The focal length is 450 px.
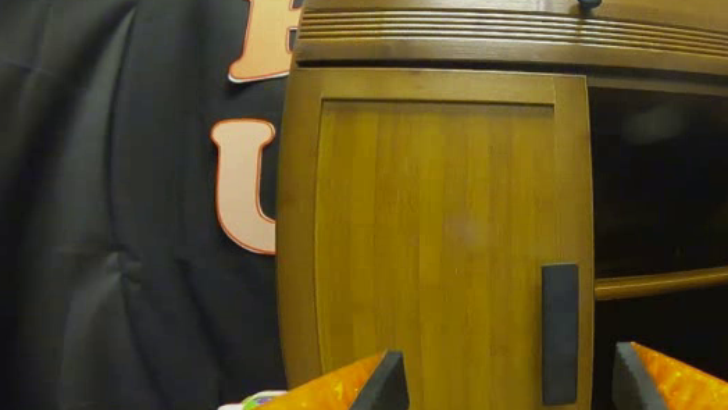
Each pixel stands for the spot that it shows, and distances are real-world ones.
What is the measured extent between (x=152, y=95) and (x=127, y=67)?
10.7 centimetres

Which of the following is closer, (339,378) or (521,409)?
(339,378)

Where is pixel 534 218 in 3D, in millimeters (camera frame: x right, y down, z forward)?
(139, 15, 348)

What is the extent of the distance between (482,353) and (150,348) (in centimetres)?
85.0

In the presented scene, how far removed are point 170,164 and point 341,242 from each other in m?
0.75

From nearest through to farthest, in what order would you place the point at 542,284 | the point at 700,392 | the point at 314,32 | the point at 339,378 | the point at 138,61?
the point at 700,392 → the point at 339,378 → the point at 542,284 → the point at 314,32 → the point at 138,61

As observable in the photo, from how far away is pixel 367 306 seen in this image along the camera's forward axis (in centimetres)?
36.5

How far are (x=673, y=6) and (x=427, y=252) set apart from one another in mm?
375

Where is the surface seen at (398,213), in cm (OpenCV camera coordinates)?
(2.7, 0.8, 36.5)

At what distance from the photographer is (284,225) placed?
373 mm

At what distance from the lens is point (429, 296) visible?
35.8cm

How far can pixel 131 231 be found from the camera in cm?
91.0

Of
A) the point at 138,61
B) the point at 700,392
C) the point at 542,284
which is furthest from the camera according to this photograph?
the point at 138,61

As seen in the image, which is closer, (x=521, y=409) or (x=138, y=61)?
(x=521, y=409)

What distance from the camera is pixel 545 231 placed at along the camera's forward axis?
0.34 metres

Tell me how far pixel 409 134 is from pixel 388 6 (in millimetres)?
145

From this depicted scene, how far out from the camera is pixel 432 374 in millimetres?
356

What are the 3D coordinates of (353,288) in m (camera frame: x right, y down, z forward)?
(-0.011, 0.078, 0.367)

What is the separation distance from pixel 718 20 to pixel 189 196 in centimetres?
104.1

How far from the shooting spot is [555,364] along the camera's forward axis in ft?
1.01

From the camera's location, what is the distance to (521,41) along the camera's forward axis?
356mm

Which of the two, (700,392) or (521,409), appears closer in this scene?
(700,392)

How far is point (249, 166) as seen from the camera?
36.89 inches
